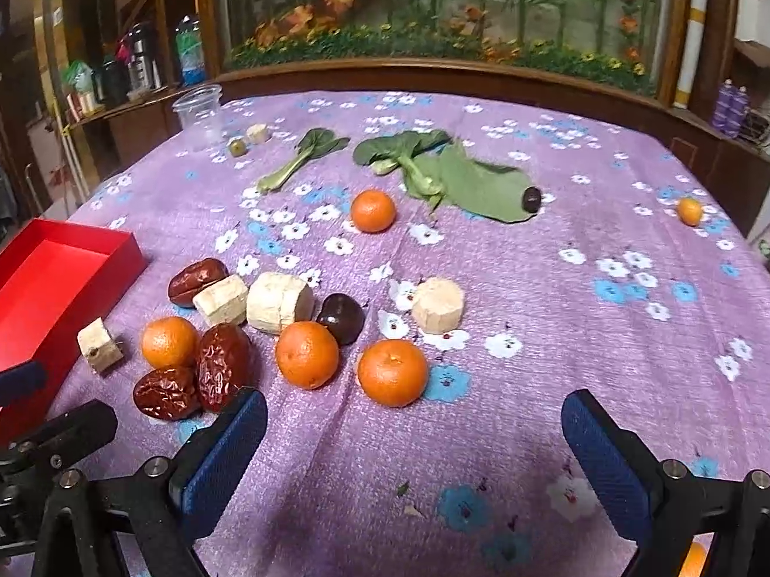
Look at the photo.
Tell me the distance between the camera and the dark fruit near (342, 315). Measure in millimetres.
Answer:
The dark fruit near (342, 315) sits about 190 millimetres away.
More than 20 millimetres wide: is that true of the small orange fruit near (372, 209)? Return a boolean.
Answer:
True
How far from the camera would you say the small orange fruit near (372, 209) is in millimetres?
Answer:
Looks like 260 millimetres.
